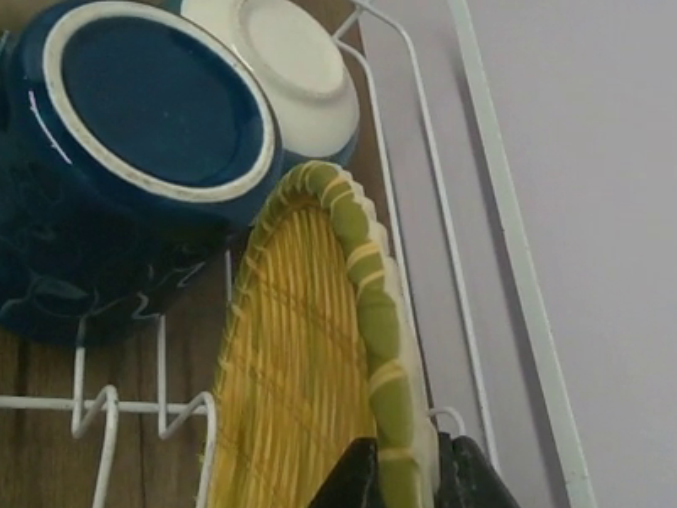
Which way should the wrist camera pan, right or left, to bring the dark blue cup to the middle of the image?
left
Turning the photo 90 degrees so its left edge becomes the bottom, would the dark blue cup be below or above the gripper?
below
